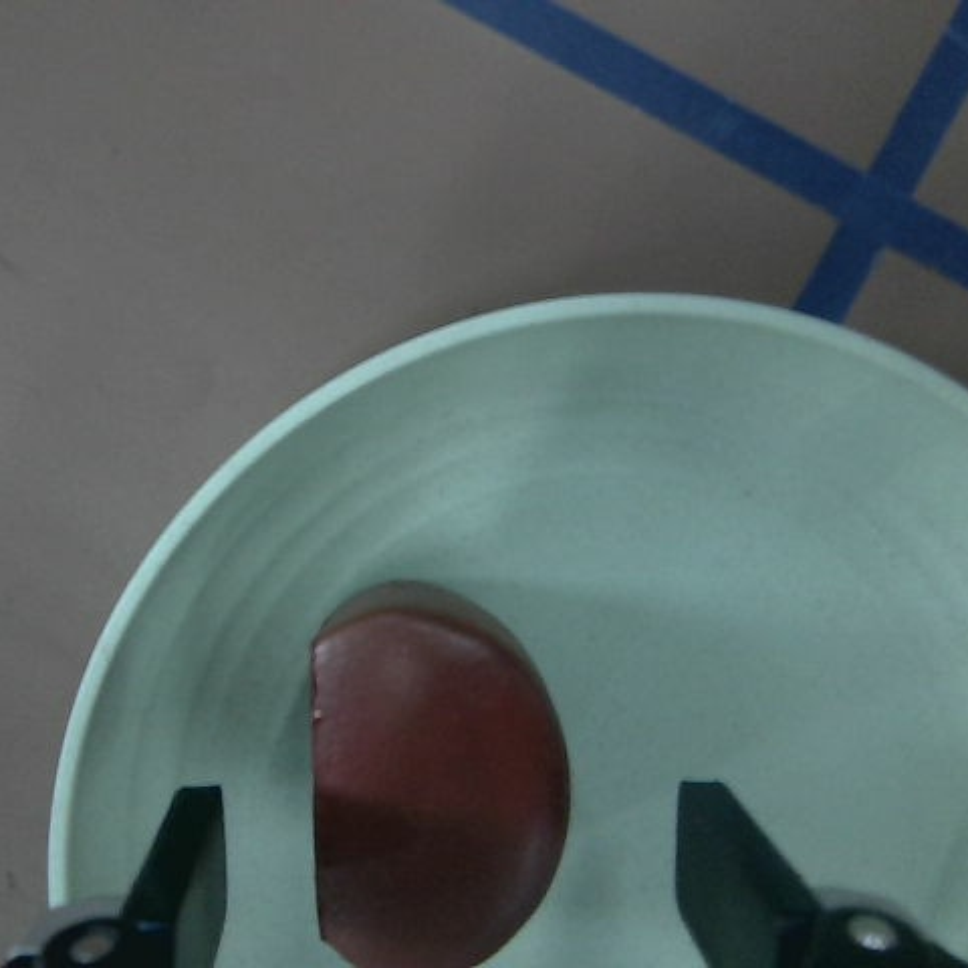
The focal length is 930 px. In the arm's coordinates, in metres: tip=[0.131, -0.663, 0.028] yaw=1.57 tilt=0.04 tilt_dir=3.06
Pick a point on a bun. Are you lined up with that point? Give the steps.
Bun: at (442, 785)
Going straight down, the gripper lands at: (446, 821)
Gap right in the picture ≈ -0.001 m
Gap up in the picture ≈ 0.009 m
Picture right, in the arm's axes = (cos(yaw), sin(yaw)) = (cos(1.57), sin(1.57)) = (0.001, 1.000)
Picture up, in the arm's axes = (-sin(yaw), cos(yaw)) = (-1.000, 0.001)
Move = gap right × picture right + gap up × picture up = -0.001 × (0.001, 1.000) + 0.009 × (-1.000, 0.001) = (-0.009, -0.001) m
Target = tip + move = (0.131, -0.663) + (-0.009, -0.001) = (0.122, -0.664) m
Distance to move = √((-0.009)² + (-0.001)²) = 0.009 m
Lined up (within 0.02 m)? 0.009 < 0.02, so yes
